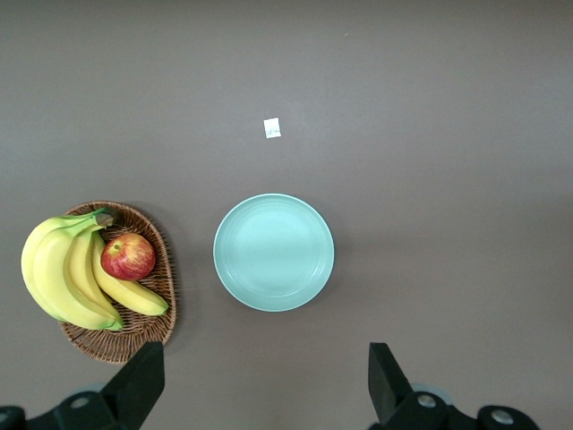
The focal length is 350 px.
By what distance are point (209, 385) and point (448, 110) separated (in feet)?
2.063

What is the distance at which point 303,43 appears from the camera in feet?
1.791

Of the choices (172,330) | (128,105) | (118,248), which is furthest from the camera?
(172,330)

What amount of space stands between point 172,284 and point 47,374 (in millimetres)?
311

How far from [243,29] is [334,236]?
0.363 m

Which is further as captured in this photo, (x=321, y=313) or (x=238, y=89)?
(x=321, y=313)

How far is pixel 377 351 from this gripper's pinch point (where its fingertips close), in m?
0.053

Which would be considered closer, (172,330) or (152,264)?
(152,264)

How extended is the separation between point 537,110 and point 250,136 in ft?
1.528

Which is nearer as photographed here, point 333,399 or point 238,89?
point 238,89

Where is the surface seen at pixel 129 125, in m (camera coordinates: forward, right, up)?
(0.569, -0.264, 0.153)

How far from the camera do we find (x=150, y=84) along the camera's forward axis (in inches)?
22.00

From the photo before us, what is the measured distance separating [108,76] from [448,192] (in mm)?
589

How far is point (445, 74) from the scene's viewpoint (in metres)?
0.549

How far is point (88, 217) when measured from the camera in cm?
50.9

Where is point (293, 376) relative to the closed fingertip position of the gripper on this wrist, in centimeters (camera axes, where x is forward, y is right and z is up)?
(45.8, 1.7, -22.2)

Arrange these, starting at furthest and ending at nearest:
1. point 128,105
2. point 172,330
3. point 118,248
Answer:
point 172,330 > point 128,105 > point 118,248

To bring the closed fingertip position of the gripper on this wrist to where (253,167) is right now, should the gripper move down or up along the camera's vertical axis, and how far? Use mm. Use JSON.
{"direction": "up", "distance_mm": 148}

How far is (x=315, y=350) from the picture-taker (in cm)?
61.5

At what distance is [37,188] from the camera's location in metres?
0.586

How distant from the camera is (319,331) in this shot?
61.0 cm

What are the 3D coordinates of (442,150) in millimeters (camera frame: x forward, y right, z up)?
(565, 251, 111)

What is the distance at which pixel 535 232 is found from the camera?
0.581 meters

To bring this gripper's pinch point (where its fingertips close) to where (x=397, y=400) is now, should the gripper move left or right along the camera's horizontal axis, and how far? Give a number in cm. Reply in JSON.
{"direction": "right", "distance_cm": 4.6}

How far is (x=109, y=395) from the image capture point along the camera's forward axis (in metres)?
0.112

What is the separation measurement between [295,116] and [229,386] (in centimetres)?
48.9

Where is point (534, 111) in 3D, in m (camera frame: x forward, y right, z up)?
(0.554, 0.396, 0.173)
